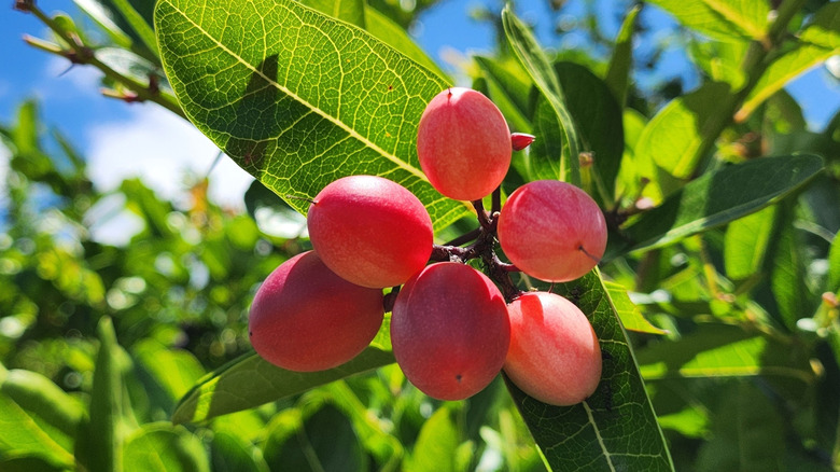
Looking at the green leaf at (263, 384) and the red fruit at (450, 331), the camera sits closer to the red fruit.
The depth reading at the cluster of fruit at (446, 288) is 133 mm.
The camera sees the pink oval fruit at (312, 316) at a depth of 143 mm.
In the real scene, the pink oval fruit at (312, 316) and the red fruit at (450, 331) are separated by 23 mm, point to point.
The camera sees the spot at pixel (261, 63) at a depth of 150 mm.
